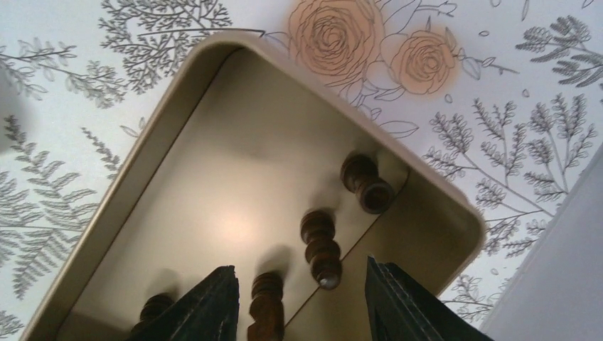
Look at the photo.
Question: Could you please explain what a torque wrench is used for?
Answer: It tightens a nut or bolt to a chosen torque.

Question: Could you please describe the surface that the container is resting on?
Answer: A white surface with flower and leaf drawings.

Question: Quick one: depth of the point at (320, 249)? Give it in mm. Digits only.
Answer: 127

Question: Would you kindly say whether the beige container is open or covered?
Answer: It is open.

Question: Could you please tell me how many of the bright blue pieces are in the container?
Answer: The pieces are dark brown, not blue.

